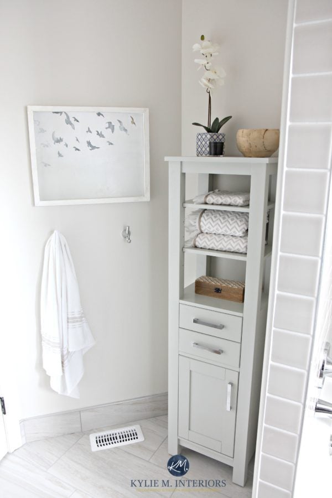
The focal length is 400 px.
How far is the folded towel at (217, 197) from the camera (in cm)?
169.4
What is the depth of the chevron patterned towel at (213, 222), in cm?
172.7
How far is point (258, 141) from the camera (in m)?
1.608
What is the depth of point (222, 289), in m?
1.844
